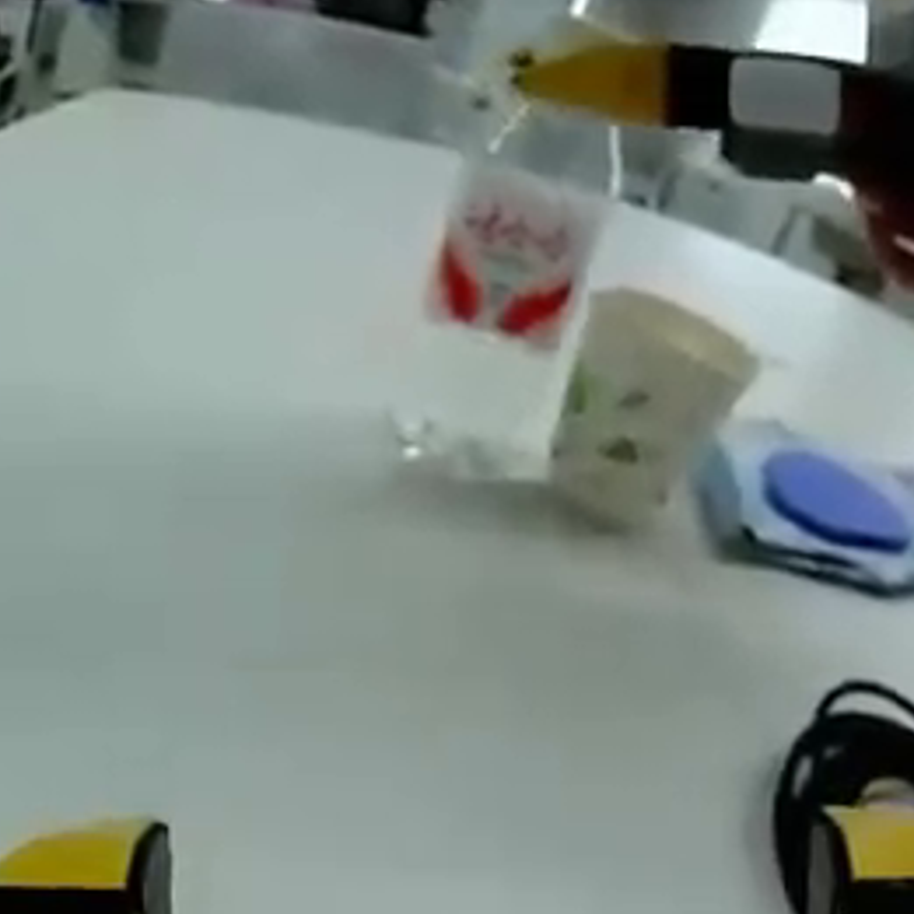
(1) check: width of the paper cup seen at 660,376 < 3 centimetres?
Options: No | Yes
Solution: No
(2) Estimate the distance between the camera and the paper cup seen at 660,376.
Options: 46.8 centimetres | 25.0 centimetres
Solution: 25.0 centimetres
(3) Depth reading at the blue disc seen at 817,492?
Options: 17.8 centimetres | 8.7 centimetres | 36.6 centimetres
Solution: 36.6 centimetres
